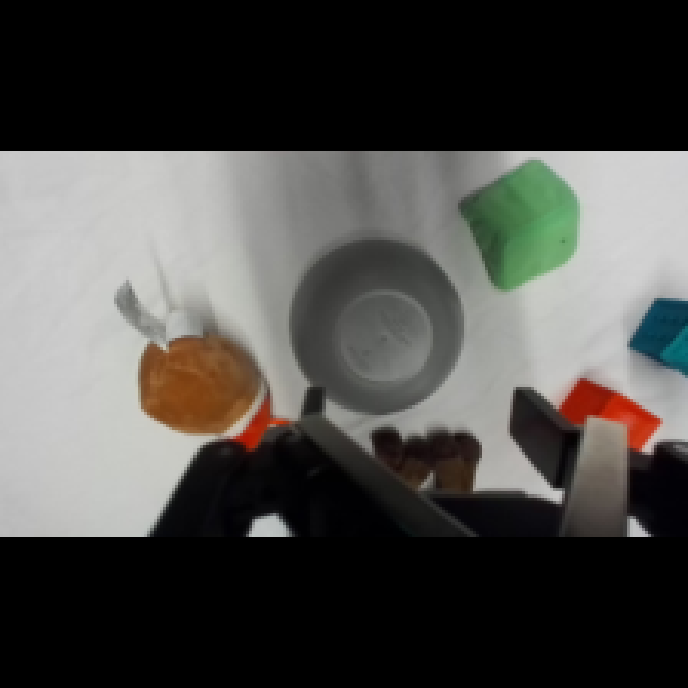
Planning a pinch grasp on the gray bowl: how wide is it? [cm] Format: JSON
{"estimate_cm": 15.6}
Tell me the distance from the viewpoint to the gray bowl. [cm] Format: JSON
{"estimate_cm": 31.8}
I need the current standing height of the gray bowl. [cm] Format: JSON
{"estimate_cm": 7.0}
